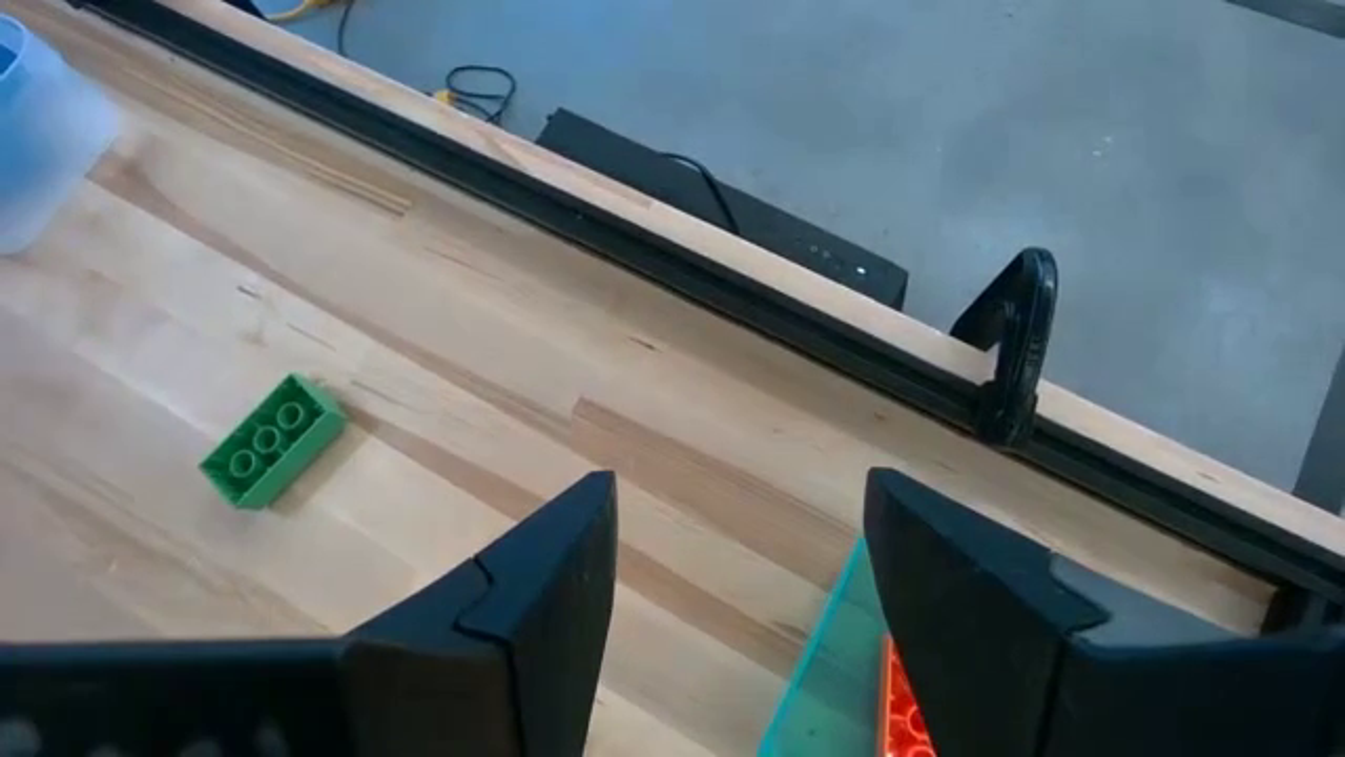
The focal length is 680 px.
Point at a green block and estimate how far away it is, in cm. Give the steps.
Location: (291, 427)
Edges: (222, 496), (326, 392)
Size in the image = √((326 − 222)² + (496 − 392)²) = 147 px
True size ≈ 7.1 cm
Distance from the camera = focal length × true size / size in the image = 680 × 7.1 / 147 = 32.8 cm
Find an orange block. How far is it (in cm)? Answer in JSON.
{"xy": [894, 715], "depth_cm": 29.5}
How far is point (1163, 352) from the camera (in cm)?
120.1
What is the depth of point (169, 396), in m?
0.37
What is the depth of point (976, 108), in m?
1.35
